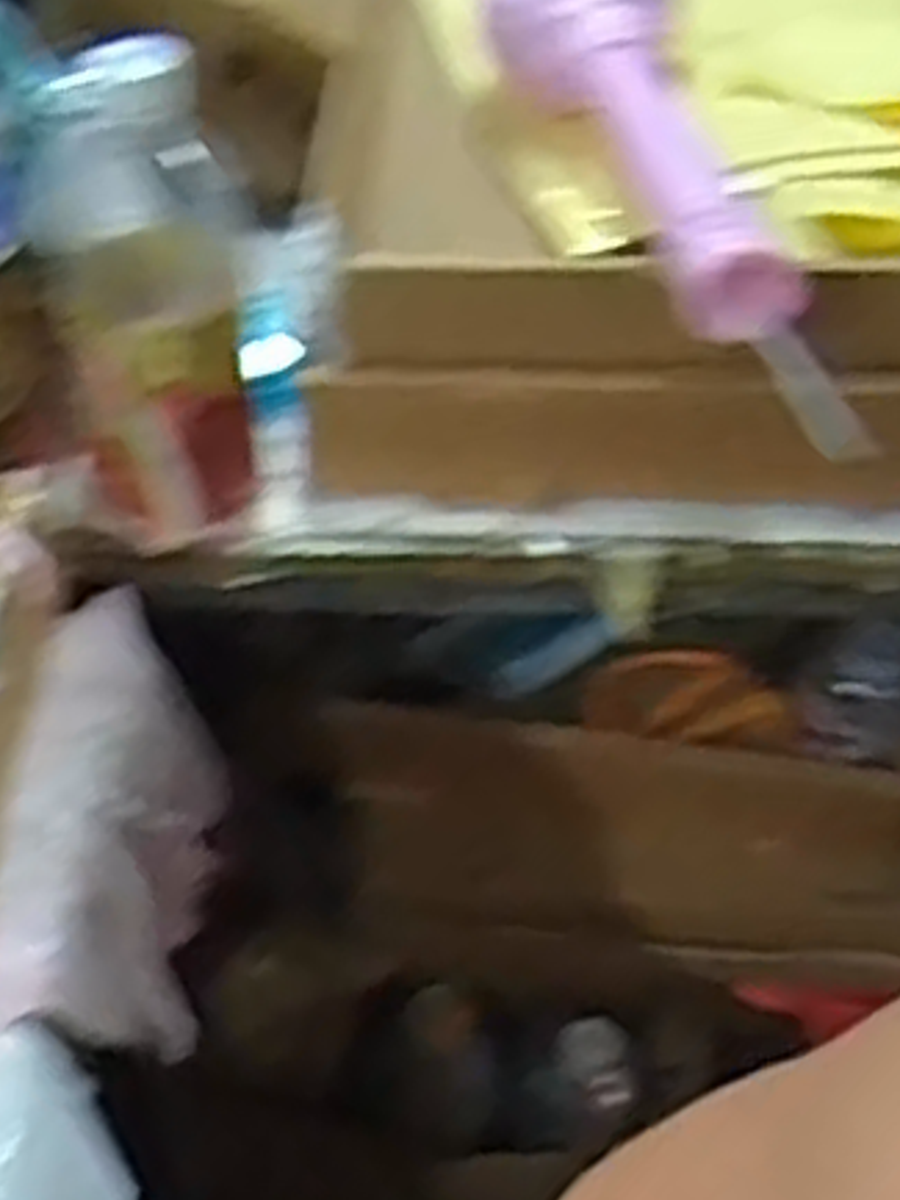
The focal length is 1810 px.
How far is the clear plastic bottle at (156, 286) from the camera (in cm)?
67.9
